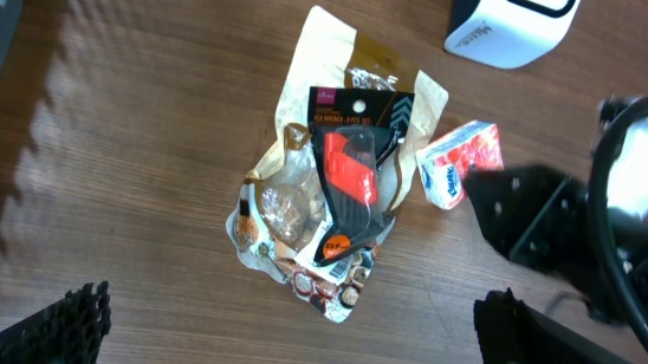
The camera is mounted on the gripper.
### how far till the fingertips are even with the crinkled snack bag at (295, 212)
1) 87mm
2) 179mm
2

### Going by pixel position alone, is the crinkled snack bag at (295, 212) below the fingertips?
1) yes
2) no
2

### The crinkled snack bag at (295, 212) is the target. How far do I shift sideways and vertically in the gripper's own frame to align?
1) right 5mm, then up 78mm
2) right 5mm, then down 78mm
2

